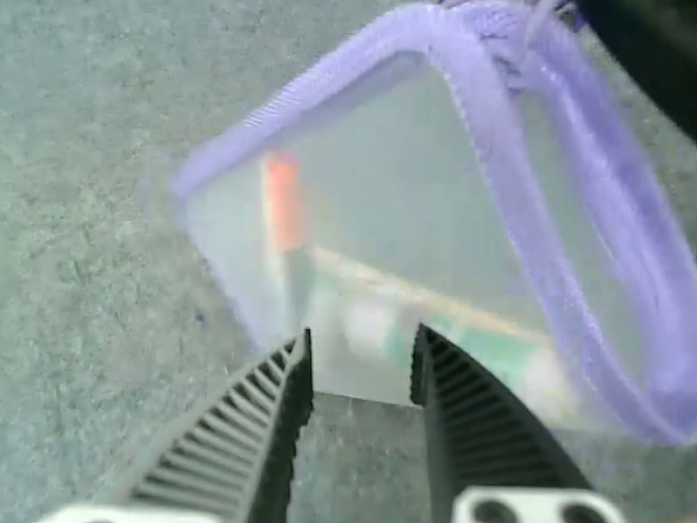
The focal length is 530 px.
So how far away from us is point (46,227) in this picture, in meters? 0.327 m
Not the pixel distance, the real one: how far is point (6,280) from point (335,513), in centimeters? 23.0 cm
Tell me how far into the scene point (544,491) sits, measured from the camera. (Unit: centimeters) 8.2 cm
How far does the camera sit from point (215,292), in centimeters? 31.9 cm
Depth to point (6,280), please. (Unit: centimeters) 31.4 cm
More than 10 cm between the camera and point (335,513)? yes
